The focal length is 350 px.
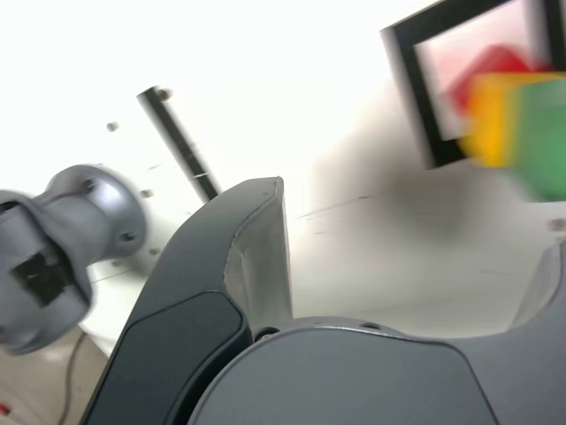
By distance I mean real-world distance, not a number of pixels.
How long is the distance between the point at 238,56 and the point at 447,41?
5.60 inches

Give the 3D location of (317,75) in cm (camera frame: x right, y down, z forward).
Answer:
(2.6, -9.8, 24.7)

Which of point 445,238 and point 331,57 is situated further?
point 445,238

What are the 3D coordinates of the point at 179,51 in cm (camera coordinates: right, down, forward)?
(-7.6, -12.2, 25.9)

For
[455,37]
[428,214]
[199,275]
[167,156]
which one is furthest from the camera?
[167,156]

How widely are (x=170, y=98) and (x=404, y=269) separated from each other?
0.820 ft

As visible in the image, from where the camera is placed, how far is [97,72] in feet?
0.921

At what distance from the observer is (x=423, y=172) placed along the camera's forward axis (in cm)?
26.5

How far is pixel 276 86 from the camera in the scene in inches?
10.09

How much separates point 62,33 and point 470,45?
301mm

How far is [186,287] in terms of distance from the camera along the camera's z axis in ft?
0.248

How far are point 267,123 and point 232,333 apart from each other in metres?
0.227

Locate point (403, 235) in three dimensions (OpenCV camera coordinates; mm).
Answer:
(106, 20, 295)

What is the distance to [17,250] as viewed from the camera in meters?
0.251

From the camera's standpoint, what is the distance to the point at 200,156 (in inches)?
11.74

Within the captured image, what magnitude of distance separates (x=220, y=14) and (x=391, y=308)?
29.4cm

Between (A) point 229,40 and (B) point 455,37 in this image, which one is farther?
(A) point 229,40

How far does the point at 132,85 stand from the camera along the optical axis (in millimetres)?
280

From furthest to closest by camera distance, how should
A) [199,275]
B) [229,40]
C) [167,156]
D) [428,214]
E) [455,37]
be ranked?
1. [167,156]
2. [428,214]
3. [229,40]
4. [455,37]
5. [199,275]

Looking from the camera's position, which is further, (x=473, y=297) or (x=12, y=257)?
(x=473, y=297)

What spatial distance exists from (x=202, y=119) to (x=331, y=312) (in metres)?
0.225

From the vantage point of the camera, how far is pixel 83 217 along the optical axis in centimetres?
30.5

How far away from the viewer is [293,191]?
297 mm
